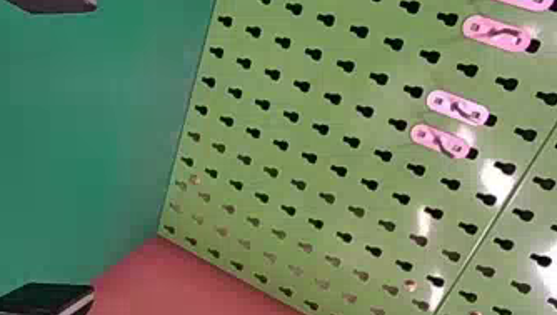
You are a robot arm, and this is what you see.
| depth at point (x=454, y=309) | 602 millimeters |
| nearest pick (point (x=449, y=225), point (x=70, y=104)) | point (x=70, y=104) |
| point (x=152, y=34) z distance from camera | 479 millimeters |
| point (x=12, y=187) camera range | 379 millimeters |
